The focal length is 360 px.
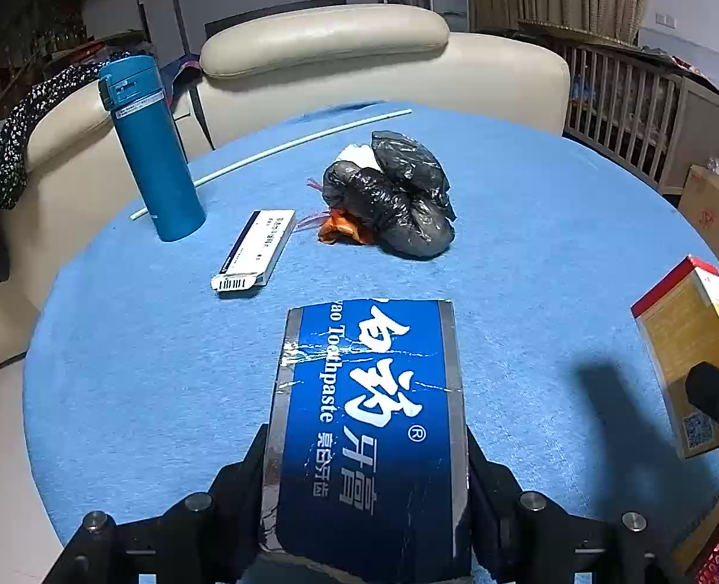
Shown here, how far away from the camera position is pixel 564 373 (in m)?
0.21

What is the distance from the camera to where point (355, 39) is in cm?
59.9

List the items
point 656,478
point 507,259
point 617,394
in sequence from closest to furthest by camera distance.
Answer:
point 656,478, point 617,394, point 507,259

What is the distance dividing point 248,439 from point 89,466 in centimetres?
12.9

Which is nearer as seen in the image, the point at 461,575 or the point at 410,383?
the point at 461,575

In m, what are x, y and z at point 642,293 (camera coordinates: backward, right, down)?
(-0.256, 0.256, -0.008)

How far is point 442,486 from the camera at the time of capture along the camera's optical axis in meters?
0.08

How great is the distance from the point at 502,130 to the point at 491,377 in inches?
21.54

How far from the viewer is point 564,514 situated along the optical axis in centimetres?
6.2

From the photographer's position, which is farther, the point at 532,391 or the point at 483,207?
the point at 483,207

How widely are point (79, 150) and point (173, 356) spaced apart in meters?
0.73

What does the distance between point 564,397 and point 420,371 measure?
0.15m

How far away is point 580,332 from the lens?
0.23 m

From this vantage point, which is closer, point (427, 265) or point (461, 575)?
point (461, 575)

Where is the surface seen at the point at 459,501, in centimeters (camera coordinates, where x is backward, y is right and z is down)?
(-7.6, 2.5, 5.1)

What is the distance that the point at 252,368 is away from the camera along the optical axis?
23.6 cm

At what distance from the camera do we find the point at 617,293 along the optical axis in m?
0.26

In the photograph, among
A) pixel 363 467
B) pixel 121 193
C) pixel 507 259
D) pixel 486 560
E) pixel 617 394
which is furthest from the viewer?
pixel 121 193

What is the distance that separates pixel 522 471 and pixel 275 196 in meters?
0.39

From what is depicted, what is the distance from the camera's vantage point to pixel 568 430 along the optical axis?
0.18 metres

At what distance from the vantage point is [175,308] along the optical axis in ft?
0.97

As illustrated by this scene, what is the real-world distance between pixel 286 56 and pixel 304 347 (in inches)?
27.86

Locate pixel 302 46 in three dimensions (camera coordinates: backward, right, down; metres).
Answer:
(-0.592, -0.109, -0.491)
